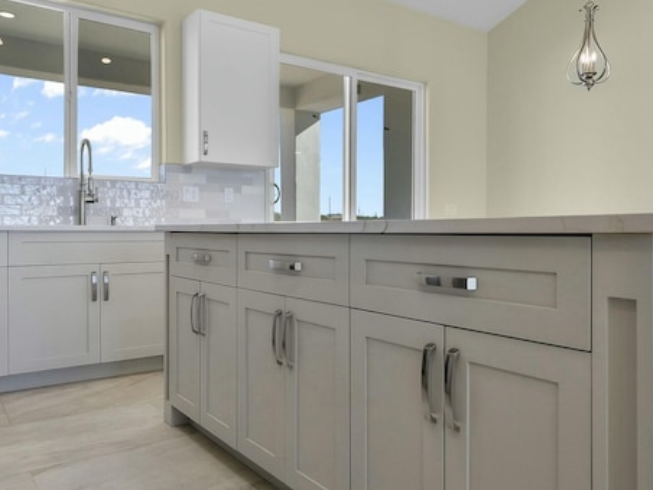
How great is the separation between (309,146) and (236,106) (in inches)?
41.0

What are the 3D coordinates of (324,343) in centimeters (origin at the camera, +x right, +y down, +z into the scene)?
(0, 27, 156)

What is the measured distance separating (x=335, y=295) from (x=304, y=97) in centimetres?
362

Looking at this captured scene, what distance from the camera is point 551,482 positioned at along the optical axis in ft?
3.21

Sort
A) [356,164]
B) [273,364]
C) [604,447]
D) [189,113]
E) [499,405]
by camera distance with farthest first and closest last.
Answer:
[356,164]
[189,113]
[273,364]
[499,405]
[604,447]

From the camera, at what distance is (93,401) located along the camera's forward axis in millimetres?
3030

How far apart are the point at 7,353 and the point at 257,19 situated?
9.33ft

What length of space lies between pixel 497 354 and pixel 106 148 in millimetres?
3515

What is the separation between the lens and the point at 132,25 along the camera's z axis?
158 inches

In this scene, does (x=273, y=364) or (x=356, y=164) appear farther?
(x=356, y=164)

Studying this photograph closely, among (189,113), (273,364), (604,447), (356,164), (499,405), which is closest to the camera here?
(604,447)

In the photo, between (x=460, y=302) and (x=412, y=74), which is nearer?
(x=460, y=302)

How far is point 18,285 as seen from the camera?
3.19 m

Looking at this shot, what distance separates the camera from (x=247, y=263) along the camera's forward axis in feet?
6.43

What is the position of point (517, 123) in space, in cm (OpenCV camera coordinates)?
(191, -121, 558)

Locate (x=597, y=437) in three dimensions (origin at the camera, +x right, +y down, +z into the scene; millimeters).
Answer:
(436, 309, 897)

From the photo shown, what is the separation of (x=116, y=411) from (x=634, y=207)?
4143 millimetres

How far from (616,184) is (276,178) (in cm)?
289

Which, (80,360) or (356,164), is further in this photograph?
(356,164)

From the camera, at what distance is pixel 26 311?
3.22 meters

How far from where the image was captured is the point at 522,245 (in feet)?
3.36

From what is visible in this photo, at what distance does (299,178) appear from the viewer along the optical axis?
4884 millimetres

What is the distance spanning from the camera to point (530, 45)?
541cm
